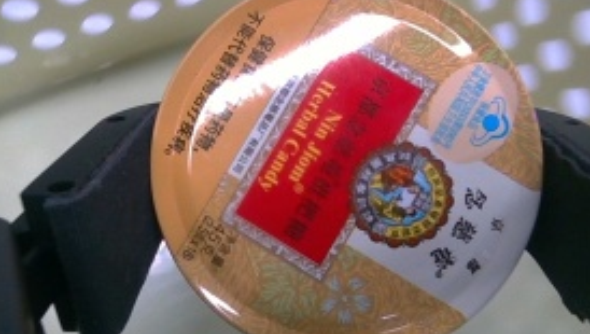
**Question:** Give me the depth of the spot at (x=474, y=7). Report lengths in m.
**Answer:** 0.159 m.

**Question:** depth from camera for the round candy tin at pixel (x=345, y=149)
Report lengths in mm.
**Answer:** 75 mm.

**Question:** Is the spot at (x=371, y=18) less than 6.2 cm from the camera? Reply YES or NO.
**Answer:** NO.

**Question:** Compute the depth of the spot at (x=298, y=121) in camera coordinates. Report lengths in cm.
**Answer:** 7.6 cm.

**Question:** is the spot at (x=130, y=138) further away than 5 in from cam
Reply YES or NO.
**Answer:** NO.

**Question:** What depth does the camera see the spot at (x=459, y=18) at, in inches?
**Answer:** 3.0 in.

